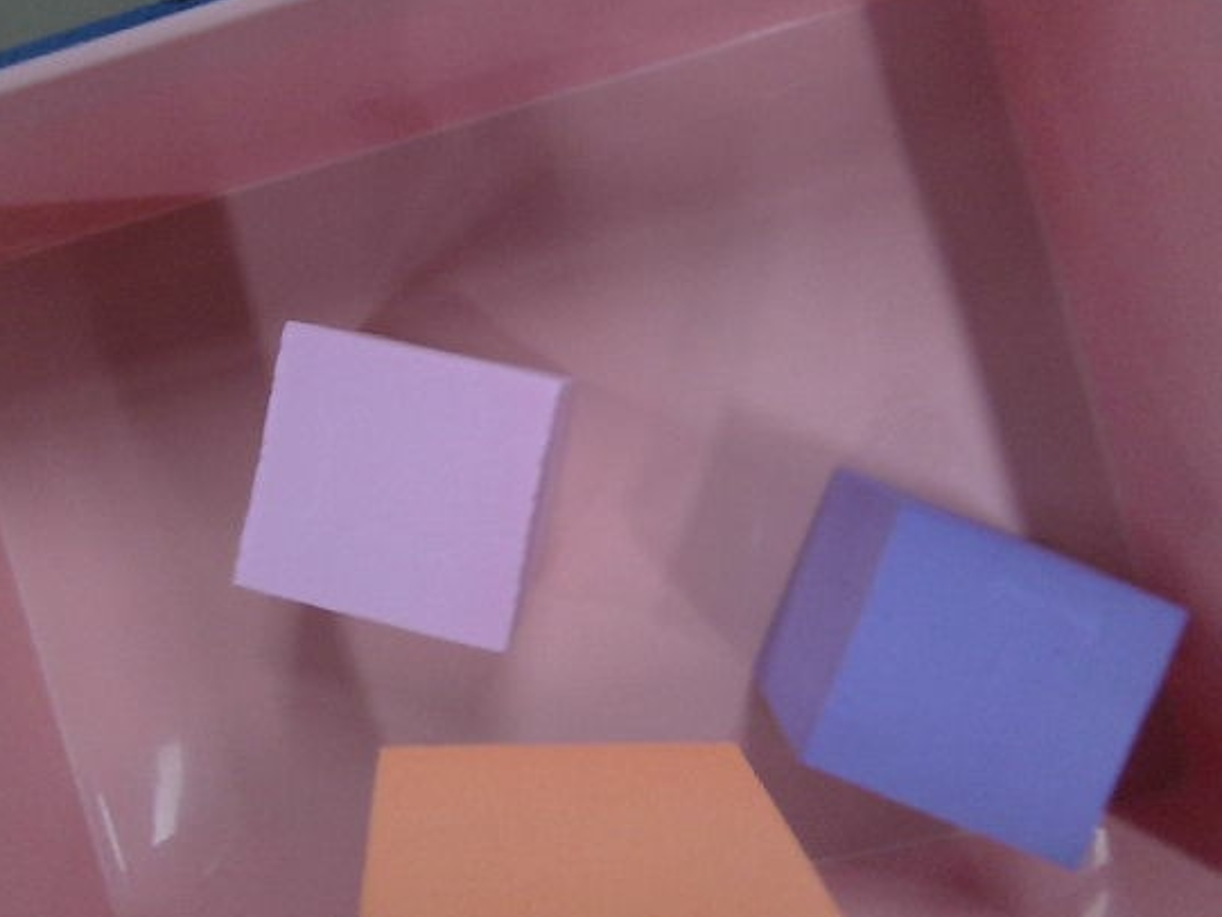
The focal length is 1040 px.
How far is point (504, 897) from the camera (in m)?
0.123
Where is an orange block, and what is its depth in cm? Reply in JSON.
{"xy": [606, 848], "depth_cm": 13.3}
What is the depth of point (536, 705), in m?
0.274
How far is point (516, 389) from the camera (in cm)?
20.1
